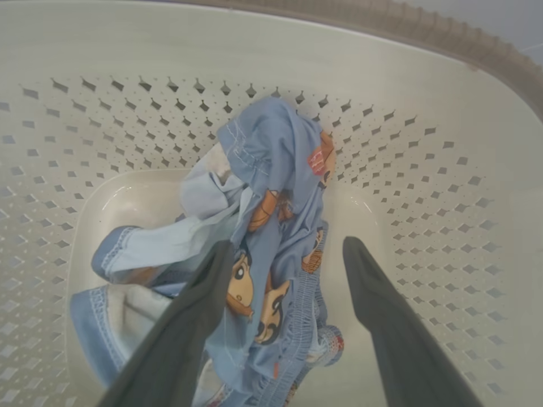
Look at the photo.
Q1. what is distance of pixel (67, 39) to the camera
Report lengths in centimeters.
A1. 10.2cm from the camera.

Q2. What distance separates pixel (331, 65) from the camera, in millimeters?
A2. Somewhere near 115mm.

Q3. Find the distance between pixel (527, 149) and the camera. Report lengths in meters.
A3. Estimated at 0.109m.

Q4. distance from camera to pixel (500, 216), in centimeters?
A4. It's about 12.8cm away.

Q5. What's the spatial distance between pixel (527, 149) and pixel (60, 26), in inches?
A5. Around 7.5in.

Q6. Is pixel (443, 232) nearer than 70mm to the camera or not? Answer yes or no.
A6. No

